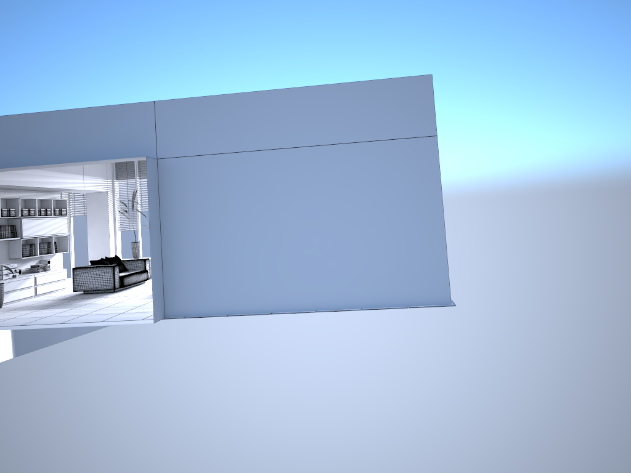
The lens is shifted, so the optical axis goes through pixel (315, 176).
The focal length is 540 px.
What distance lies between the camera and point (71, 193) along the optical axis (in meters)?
14.6

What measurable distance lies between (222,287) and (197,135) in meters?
2.15

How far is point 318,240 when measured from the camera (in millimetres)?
7336

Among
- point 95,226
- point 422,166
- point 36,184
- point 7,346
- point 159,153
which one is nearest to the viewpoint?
point 422,166

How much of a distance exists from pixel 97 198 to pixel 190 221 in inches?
297

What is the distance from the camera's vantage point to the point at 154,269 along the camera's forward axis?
24.1 feet

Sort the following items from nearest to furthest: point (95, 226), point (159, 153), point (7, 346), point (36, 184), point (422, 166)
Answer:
point (422, 166), point (159, 153), point (36, 184), point (95, 226), point (7, 346)

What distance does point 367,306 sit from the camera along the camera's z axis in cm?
720

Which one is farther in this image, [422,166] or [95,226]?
[95,226]

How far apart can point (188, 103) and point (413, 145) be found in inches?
126

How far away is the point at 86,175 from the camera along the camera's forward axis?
42.9 ft

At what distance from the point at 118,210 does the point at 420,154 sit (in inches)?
376

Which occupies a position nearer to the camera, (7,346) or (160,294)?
(160,294)

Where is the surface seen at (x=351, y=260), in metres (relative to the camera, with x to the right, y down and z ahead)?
(0.48, 1.13, 7.26)

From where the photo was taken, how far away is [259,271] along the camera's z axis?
741cm

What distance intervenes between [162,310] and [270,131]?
2875 millimetres

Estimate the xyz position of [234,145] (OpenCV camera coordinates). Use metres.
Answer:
(-1.13, -0.43, 7.56)

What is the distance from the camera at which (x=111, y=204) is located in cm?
1416

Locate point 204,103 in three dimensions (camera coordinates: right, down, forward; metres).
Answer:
(-1.56, -1.03, 7.65)

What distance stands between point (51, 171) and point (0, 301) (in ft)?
10.3

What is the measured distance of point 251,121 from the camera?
7.55 m

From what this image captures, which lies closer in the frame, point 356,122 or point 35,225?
point 356,122

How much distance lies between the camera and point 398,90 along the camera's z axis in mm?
7317
